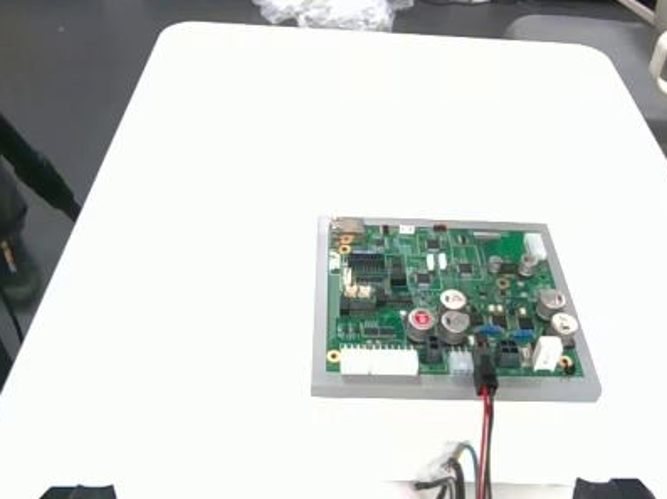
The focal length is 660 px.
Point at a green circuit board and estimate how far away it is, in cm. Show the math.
Location: (373, 284)
Endpoints: (328, 295), (536, 301)
Apparent span = sqrt((536 - 328)^2 + (301 - 295)^2) = 208 px
Actual span ≈ 16.1 cm
Depth = focal length * actual span / apparent span = 660 * 16.1 / 208 = 51.1 cm
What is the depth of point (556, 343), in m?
0.46
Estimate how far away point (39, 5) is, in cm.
244.8
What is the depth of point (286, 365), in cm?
61.9
